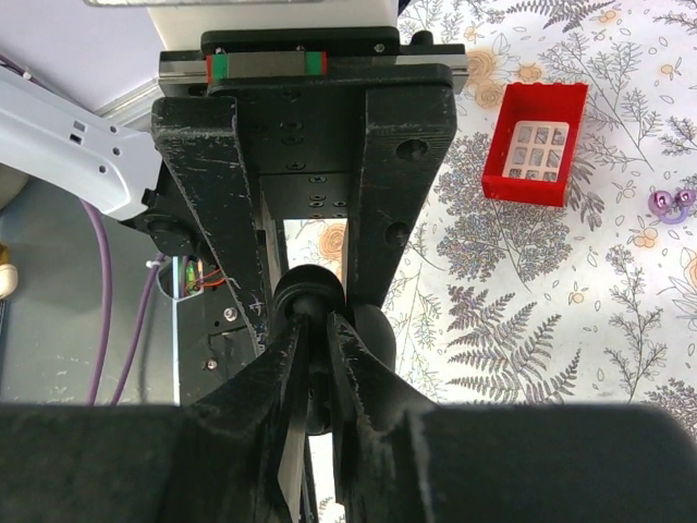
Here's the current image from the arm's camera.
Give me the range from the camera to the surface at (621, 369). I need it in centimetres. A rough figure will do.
The depth of the surface at (621, 369) is 35cm.
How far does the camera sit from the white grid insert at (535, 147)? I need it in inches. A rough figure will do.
From the lens, the white grid insert at (535, 147) is about 17in away.
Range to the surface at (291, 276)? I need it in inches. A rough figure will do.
The surface at (291, 276) has a depth from the camera of 6in.
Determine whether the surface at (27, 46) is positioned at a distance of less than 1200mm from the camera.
Yes
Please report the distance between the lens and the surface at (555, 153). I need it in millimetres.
Relative to the camera, the surface at (555, 153) sits at a depth of 415mm.
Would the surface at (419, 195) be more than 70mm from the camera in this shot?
Yes
